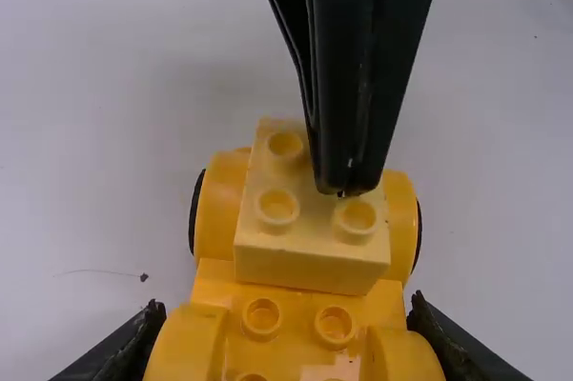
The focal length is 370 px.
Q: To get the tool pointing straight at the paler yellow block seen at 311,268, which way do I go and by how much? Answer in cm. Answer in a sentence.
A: I'd say 0.6 centimeters right and 2.2 centimeters up.
